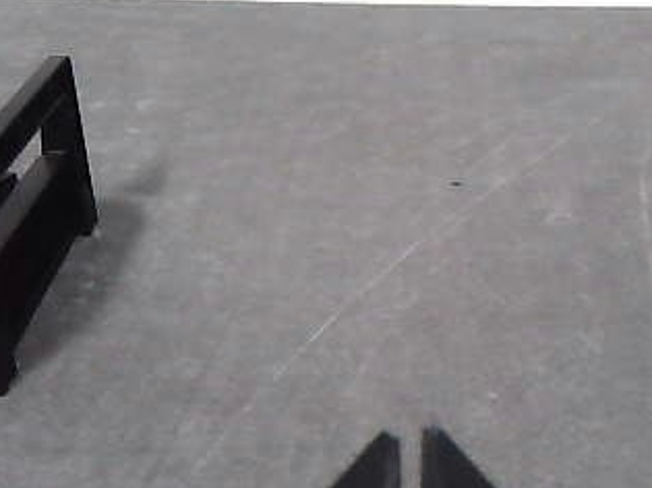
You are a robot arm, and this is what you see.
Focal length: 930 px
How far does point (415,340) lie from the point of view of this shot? Looks like 35.0 cm.
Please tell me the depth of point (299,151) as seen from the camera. Its depth is about 49.0 cm.
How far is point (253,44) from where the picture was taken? 62.7 cm.
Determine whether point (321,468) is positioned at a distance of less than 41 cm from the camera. yes
